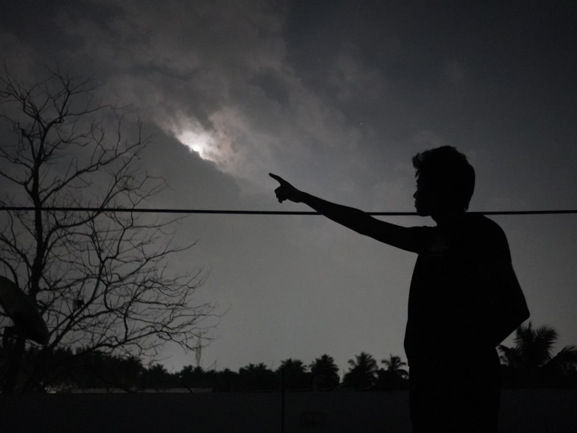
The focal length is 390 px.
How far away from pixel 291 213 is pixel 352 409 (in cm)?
217

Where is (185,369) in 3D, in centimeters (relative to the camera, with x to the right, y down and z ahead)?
(-226, 336, 846)

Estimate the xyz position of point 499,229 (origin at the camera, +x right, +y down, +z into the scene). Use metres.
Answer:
(0.58, 0.04, 1.07)

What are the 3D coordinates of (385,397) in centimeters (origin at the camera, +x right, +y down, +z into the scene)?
(95, 178, 381)

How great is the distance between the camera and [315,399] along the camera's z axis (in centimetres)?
374

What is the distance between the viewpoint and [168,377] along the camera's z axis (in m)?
6.87

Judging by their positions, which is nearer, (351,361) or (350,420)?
(350,420)

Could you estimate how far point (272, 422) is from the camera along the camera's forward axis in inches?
141

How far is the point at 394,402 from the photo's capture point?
3.79m

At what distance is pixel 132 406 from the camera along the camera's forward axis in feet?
11.0

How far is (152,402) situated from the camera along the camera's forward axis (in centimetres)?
341

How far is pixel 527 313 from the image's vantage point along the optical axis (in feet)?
3.17

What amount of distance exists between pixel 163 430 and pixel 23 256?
5.55m

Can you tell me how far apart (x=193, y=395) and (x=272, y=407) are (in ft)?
2.47

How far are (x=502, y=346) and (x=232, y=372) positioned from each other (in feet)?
56.9

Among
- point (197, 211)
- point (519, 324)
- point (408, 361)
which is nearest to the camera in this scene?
point (519, 324)

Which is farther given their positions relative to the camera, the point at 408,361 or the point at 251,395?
the point at 251,395

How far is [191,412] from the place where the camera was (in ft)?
11.4

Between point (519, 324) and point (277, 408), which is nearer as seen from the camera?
point (519, 324)

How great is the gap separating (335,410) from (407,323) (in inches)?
119

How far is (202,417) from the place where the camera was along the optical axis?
11.4 feet

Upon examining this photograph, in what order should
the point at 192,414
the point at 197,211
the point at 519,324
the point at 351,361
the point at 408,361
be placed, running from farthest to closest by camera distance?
the point at 351,361
the point at 192,414
the point at 197,211
the point at 408,361
the point at 519,324

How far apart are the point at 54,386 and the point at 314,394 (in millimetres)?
6035
